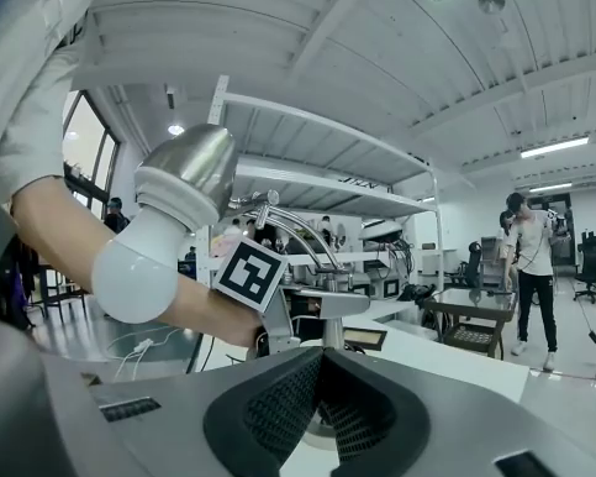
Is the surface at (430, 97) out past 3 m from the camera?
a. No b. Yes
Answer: a
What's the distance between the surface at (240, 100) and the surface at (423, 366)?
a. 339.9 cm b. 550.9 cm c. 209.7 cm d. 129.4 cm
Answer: d
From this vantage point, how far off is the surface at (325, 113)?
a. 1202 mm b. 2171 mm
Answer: b
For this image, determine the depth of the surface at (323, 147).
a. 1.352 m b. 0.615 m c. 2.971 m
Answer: a
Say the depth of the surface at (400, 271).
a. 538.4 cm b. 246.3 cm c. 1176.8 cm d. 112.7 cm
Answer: d
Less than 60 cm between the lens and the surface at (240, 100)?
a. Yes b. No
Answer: b
